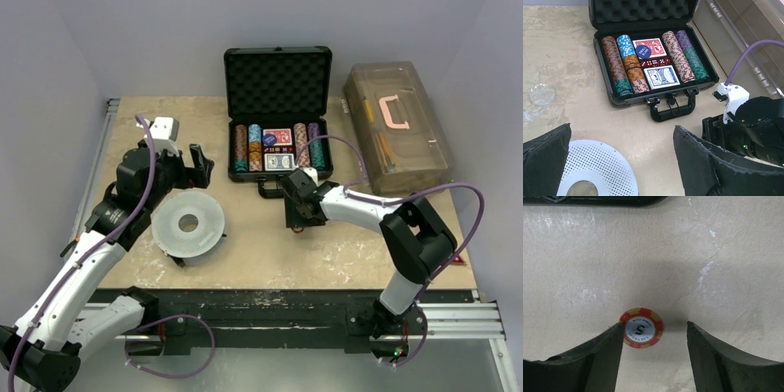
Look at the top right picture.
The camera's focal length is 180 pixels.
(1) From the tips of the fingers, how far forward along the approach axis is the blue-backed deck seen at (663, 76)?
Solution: About 11.4 in.
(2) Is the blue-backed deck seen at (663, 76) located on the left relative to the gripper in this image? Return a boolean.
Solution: False
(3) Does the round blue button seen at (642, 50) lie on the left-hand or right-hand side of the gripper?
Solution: Right.
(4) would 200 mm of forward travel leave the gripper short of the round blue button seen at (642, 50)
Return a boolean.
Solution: True
